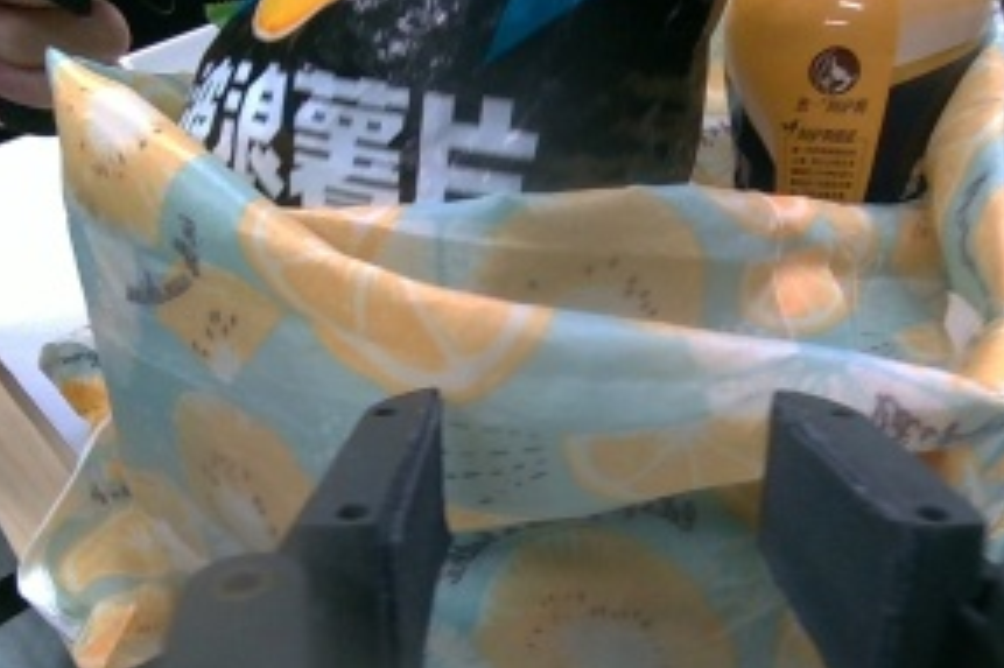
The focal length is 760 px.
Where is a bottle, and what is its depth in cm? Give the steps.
Location: (851, 54)
Opposite edges: (732, 92), (949, 92)
Size in the image = 949 - 732 = 217 px
Real size: about 4.9 cm
Depth = focal length * real size / size in the image = 760 * 4.9 / 217 = 17.2 cm
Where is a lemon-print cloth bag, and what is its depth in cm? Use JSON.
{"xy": [648, 603], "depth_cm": 13.0}
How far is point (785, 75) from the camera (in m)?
0.179
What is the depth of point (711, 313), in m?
0.136
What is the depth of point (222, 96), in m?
0.151
